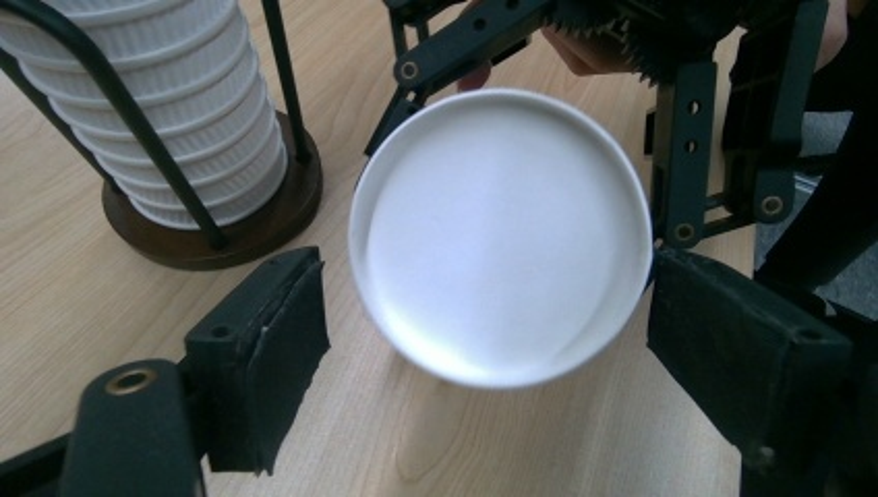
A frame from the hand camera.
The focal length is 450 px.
What would you say the width of the white paper cup at column 502, row 239 is? Measure in meters. Tell me briefly.
The white paper cup at column 502, row 239: about 0.057 m.
